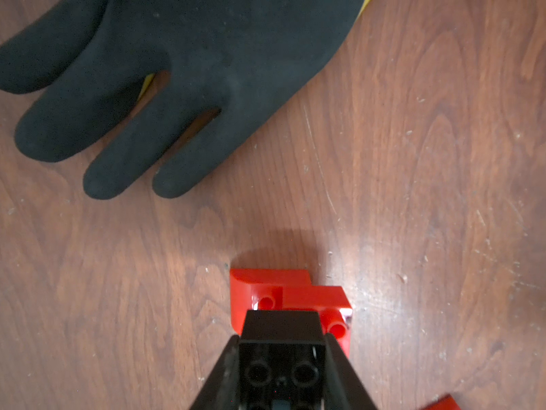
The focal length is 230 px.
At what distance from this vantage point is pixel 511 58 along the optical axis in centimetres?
11.8

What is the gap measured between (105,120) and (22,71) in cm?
3.6

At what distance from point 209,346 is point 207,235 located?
7.2 centimetres

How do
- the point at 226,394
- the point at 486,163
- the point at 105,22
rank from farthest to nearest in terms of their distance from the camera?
the point at 486,163
the point at 105,22
the point at 226,394

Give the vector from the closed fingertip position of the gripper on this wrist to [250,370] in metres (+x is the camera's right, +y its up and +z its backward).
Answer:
(-0.012, 0.001, 0.018)

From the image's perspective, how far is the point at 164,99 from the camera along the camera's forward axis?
0.348 ft

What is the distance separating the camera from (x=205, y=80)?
0.337 ft

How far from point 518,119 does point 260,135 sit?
144mm

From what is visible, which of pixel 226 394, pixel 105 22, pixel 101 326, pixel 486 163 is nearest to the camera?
pixel 226 394

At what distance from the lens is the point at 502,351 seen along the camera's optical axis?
144mm

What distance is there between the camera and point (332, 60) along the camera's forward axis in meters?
0.122

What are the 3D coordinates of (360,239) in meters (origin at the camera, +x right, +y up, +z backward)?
(0.053, -0.020, -0.137)

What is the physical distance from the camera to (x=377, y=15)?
4.61 inches

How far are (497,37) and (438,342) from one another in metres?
0.170

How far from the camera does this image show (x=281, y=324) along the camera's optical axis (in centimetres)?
8.3

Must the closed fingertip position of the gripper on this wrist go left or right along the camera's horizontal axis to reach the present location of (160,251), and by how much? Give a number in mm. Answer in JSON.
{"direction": "left", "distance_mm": 72}

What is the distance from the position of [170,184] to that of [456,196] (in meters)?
0.158

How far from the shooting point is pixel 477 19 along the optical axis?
116mm

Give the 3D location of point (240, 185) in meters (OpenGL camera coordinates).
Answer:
(-0.019, 0.010, -0.134)

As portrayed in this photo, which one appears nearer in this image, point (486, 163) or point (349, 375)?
point (349, 375)

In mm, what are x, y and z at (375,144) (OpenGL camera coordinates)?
(58, 32, -128)

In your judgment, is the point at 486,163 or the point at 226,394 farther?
the point at 486,163

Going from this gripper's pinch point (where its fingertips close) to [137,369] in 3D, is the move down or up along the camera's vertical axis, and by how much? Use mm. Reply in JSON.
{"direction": "down", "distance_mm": 52}

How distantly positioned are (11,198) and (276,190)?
0.153 metres

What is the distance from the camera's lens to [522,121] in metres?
0.122

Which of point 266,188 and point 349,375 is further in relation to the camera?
point 266,188

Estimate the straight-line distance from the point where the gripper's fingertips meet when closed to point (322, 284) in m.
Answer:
0.056
